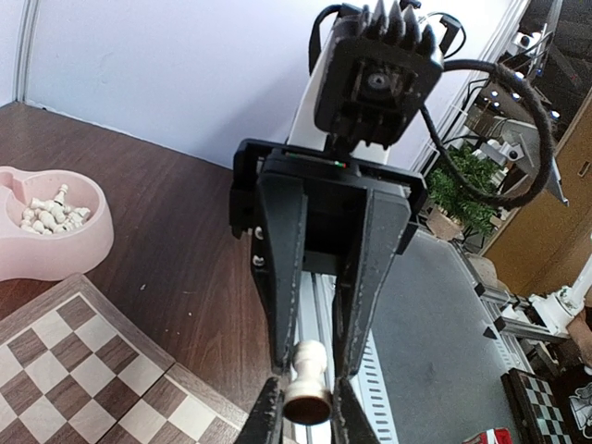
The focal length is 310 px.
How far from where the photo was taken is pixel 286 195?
13.0cm

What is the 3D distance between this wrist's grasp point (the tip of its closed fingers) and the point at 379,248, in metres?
0.06

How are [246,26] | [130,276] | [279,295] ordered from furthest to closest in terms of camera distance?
[246,26] → [130,276] → [279,295]

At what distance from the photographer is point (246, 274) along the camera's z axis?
0.42 metres

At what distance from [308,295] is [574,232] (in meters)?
2.33

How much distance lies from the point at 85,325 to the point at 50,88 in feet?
2.19

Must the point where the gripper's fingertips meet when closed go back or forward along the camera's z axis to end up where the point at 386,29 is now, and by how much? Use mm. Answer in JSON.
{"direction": "back", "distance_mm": 19}

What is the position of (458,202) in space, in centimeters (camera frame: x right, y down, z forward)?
(42.7, -8.2, 79.5)

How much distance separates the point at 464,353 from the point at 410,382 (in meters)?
0.17

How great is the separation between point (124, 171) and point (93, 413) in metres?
0.41

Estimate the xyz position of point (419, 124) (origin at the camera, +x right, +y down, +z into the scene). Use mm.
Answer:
(266, -248, 661)

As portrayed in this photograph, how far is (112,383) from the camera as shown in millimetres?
203

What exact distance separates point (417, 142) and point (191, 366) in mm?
658

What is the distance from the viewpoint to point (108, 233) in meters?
0.33

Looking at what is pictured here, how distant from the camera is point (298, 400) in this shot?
0.08 meters

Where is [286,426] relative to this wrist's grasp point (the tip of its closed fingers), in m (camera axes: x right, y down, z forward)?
(-0.020, 0.141, 0.176)

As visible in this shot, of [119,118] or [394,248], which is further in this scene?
[119,118]

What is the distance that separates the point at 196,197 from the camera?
0.50 meters

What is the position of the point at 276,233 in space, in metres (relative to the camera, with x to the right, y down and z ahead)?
(-0.011, 0.001, 0.123)

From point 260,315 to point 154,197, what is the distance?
255 mm

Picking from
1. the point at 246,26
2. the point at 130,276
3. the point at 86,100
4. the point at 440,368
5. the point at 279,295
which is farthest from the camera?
the point at 86,100

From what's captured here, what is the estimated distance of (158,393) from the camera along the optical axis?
218 mm

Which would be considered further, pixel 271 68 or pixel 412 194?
pixel 271 68

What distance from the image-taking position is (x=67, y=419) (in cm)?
16.0

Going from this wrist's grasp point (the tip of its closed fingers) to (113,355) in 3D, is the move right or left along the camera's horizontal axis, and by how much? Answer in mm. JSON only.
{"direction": "left", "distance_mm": 169}

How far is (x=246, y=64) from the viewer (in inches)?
22.29

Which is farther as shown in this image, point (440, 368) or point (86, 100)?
point (86, 100)
